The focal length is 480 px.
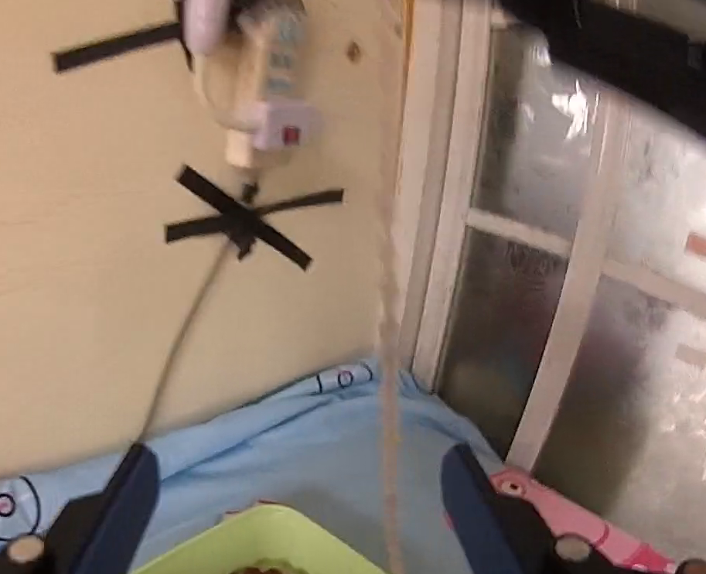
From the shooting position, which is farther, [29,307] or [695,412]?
[695,412]

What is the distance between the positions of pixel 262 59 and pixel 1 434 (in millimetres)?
402

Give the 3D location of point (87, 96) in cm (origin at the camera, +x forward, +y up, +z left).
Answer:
(31.5, 15.8, 20.3)

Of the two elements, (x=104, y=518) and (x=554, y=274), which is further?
(x=554, y=274)

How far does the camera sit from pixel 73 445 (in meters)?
0.381

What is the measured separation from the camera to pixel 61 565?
0.202 ft

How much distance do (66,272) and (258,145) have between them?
0.192 metres

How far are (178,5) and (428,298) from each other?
1.647ft

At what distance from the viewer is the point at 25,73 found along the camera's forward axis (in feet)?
0.883

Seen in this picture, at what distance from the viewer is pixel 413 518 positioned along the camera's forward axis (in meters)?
0.421

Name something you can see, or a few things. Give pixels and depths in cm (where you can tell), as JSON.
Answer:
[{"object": "thin pale necklace", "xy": [389, 329]}, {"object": "taped power strip", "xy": [284, 50], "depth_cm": 39.3}]

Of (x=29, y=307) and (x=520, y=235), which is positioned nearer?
(x=29, y=307)

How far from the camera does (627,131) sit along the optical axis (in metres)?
0.428

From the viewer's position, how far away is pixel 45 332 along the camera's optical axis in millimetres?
339

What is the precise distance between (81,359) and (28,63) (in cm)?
26.0

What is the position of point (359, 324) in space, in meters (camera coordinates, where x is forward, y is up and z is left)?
(0.668, -0.052, -0.009)

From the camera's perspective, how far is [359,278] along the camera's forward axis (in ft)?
2.091

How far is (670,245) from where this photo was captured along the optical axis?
1.396 ft
